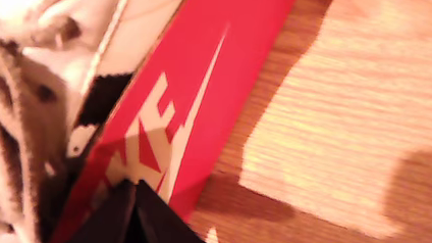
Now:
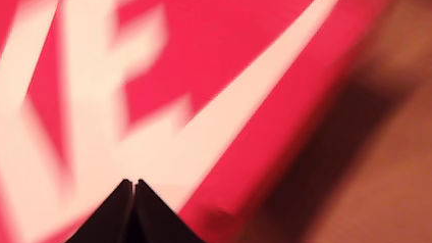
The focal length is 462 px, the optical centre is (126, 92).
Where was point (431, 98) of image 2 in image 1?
out of view
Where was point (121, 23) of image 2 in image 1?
out of view
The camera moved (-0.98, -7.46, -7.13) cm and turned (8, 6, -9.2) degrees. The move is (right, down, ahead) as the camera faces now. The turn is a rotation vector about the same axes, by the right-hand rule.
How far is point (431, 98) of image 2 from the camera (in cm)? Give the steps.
Match in image 1: out of view, so can't triangulate
Depth ~ 30.3 cm
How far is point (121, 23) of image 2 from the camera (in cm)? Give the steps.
Match in image 1: out of view, so can't triangulate
Depth ~ 22.7 cm
